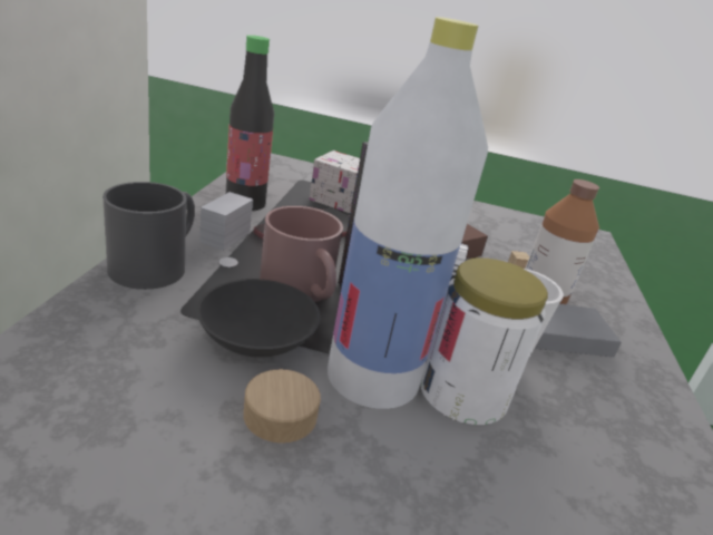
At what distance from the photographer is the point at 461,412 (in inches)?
18.55

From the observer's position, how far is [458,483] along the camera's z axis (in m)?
0.425

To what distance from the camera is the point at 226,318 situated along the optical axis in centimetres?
54.6

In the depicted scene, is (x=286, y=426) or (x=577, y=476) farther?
(x=577, y=476)

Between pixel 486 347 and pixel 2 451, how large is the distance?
1.180ft

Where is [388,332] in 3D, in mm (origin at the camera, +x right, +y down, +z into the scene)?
(26, 52, 441)

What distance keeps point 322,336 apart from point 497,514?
236 millimetres

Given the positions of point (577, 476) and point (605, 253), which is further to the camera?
point (605, 253)

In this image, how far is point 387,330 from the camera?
0.440 meters

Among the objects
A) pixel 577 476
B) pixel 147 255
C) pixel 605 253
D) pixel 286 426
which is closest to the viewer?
pixel 286 426

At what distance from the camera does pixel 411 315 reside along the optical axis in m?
0.435

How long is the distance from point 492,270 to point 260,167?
1.361ft

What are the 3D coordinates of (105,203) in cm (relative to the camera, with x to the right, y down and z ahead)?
(-25.0, -6.4, 54.5)

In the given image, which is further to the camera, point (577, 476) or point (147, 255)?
point (147, 255)

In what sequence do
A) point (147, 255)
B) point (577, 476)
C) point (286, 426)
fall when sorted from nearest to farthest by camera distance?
1. point (286, 426)
2. point (577, 476)
3. point (147, 255)

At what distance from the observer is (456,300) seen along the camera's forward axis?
1.465 ft

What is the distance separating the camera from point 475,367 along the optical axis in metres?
0.448

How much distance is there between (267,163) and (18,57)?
34.5 cm

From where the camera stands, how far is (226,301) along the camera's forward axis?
0.553 m

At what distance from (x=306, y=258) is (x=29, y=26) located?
0.506 meters

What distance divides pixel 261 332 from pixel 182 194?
17.8 cm

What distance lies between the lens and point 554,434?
49.1 centimetres

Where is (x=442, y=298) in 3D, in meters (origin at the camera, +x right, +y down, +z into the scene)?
(0.071, 0.025, 0.450)
